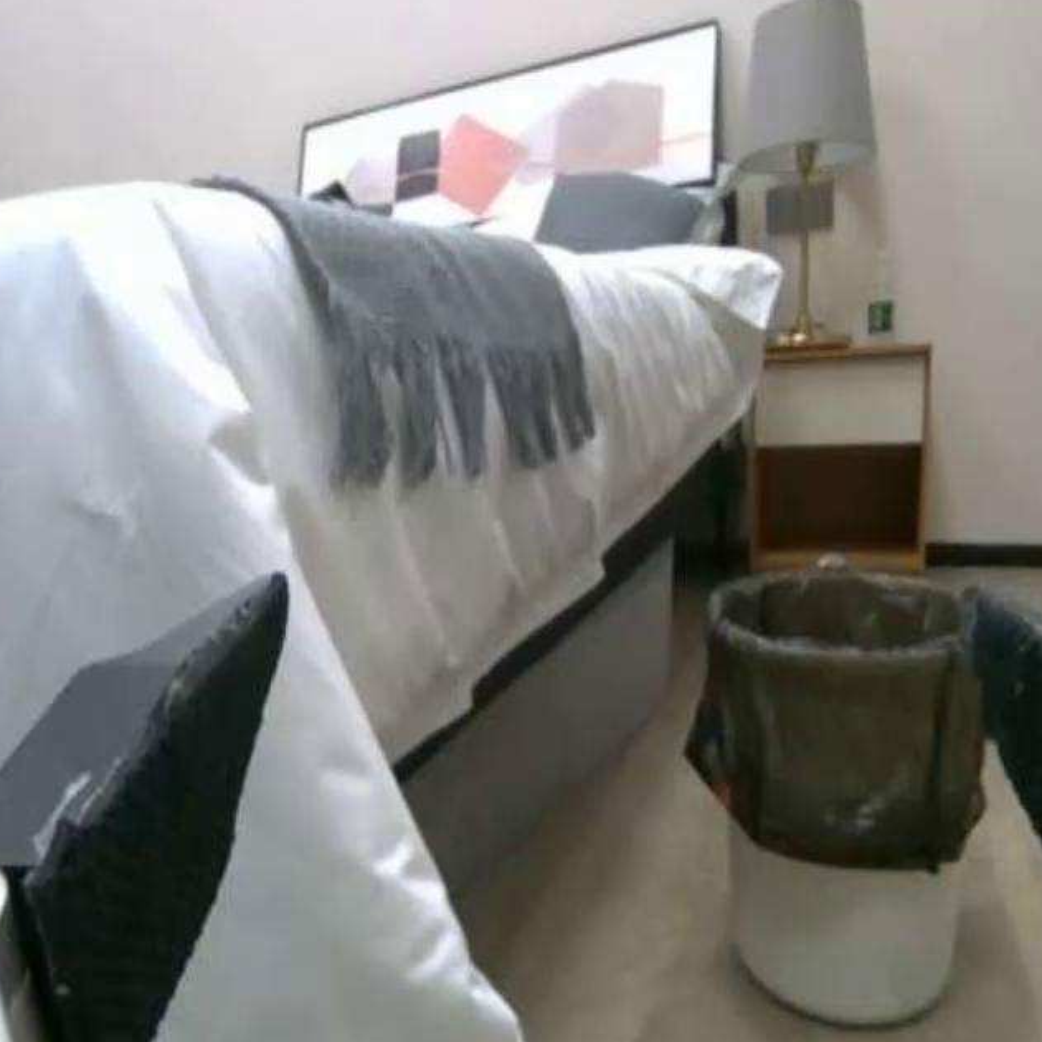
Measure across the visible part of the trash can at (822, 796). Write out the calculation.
Actual size ≈ 20.7 cm
Edge pixels: (717, 796), (983, 796)
Size in the image = 983 − 717 = 266 px
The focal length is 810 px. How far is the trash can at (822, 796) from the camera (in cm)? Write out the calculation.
Depth = focal length × actual size ÷ size in the image = 810 × 20.7 ÷ 266 = 63.0 cm
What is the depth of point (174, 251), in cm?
40.6
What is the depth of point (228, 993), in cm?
32.6
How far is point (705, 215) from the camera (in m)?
1.830
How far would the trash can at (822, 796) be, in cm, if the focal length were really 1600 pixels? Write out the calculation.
Depth = focal length × actual size ÷ size in the image = 1600 × 20.7 ÷ 266 = 124.5 cm
